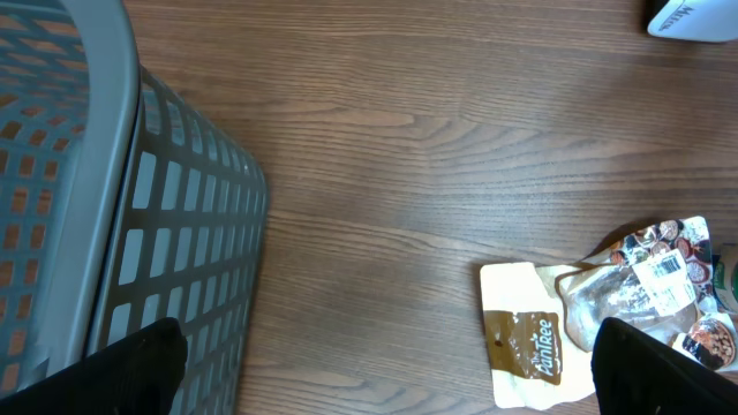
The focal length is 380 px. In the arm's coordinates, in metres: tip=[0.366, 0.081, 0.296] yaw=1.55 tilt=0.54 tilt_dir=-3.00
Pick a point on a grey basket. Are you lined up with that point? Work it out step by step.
Grey basket: pixel (134, 188)
Where the gripper would land: (396, 262)
Offset right in the picture ≈ -0.110 m
Offset up in the picture ≈ 0.047 m
Picture right, in the arm's axes = (cos(yaw), sin(yaw)) = (cos(1.55), sin(1.55)) = (0.021, 1.000)
Picture up, in the arm's axes = (-sin(yaw), cos(yaw)) = (-1.000, 0.021)
Move = offset right × picture right + offset up × picture up = -0.110 × (0.021, 1.000) + 0.047 × (-1.000, 0.021) = (-0.049, -0.109) m
New position = tip + move = (0.366, 0.081) + (-0.049, -0.109) = (0.317, -0.028) m
Distance to move = √((-0.049)² + (-0.109)²) = 0.120 m
Lined up (within 0.02 m)? 0.120 ≥ 0.02, so no
